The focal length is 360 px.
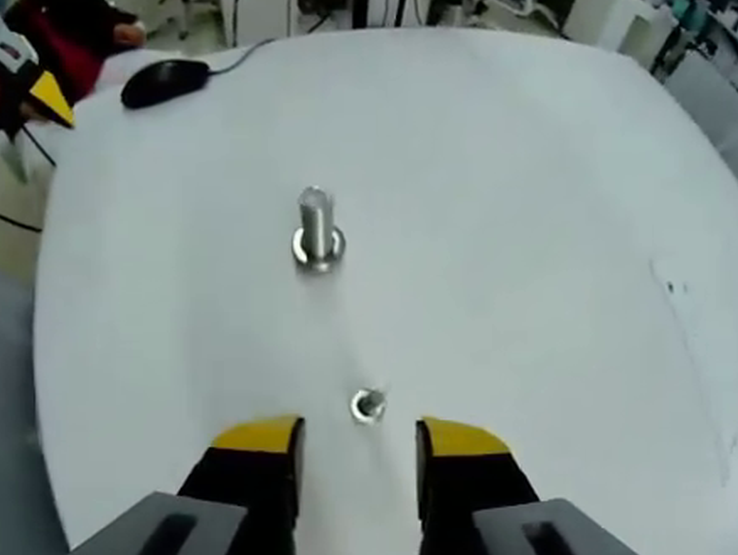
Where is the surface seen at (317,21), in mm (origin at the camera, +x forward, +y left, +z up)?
(1677, 273, 1484)

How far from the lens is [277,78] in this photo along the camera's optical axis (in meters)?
0.35

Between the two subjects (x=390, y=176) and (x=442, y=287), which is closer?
(x=442, y=287)

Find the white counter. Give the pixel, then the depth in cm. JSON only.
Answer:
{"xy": [585, 176], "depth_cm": 33.4}

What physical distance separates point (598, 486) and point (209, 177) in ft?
1.33

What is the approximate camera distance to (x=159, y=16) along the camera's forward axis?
1.66 metres

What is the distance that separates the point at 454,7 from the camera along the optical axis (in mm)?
1514

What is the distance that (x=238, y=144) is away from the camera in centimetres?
29.6

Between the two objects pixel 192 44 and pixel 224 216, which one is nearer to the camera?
pixel 224 216

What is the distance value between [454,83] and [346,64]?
0.428ft

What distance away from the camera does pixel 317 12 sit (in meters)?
1.73

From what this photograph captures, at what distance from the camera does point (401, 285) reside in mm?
251

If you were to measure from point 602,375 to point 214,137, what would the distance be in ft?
1.31

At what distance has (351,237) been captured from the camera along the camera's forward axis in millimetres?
265

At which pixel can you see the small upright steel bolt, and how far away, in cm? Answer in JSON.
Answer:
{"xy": [366, 404], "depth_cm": 21.1}

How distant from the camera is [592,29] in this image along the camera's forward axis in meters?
1.85

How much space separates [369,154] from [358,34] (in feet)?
0.81

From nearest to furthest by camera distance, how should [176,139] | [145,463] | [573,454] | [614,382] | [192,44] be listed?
[145,463] < [573,454] < [614,382] < [176,139] < [192,44]

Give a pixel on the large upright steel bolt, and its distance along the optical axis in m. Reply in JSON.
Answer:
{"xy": [317, 230], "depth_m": 0.209}

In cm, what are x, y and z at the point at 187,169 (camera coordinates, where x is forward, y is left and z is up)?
(27.9, 16.0, 9.6)
